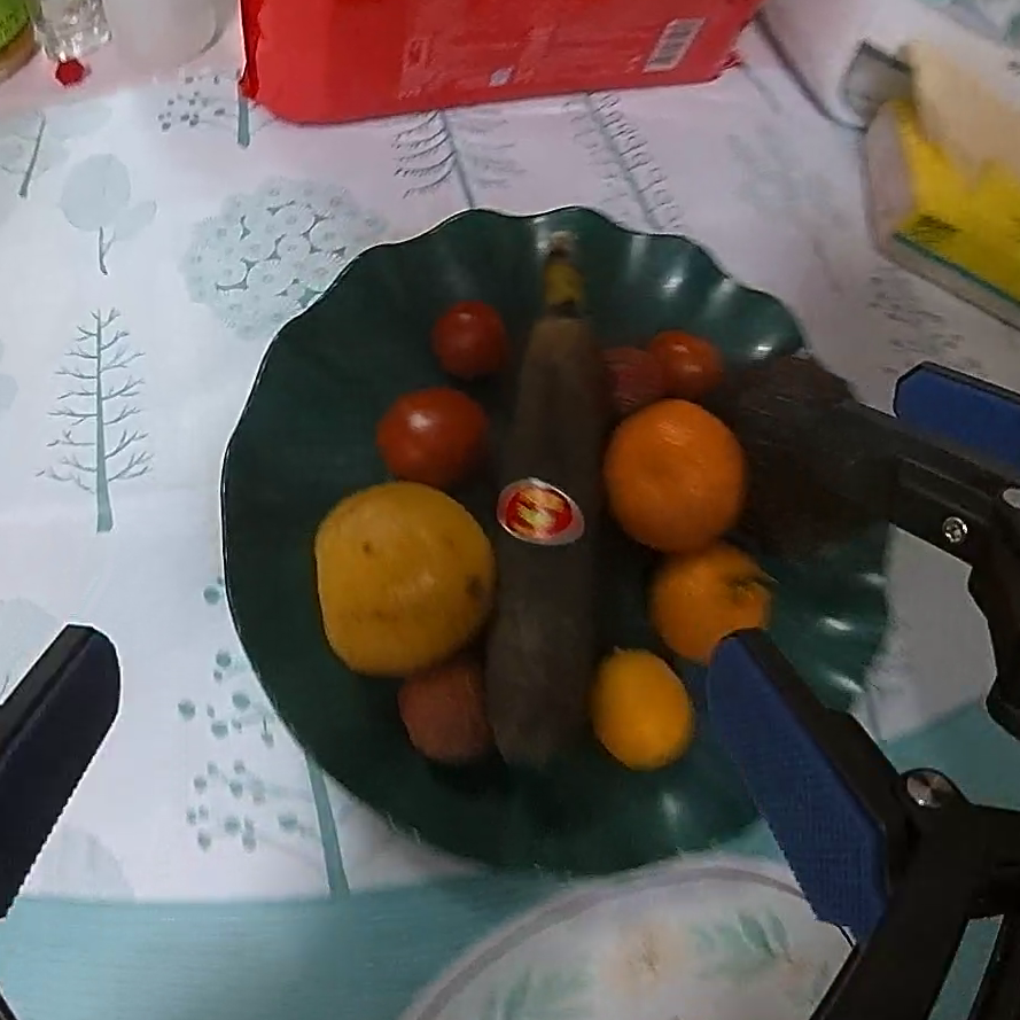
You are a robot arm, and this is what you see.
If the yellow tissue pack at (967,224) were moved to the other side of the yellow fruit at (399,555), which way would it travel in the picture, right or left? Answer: Left.
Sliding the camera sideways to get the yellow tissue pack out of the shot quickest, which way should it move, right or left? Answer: Left.
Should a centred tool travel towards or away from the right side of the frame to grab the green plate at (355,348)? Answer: Away from.
